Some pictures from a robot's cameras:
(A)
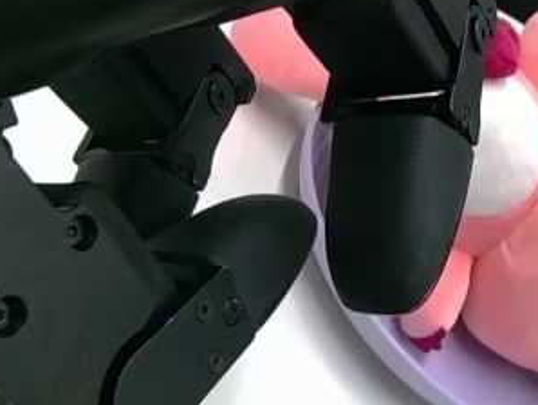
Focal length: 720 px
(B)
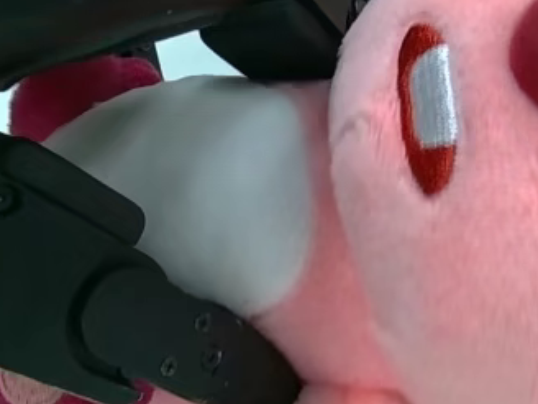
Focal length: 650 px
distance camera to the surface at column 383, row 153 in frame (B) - 3.4 in
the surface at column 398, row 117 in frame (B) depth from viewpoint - 3.4 in
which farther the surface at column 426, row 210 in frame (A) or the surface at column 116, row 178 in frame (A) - the surface at column 116, row 178 in frame (A)
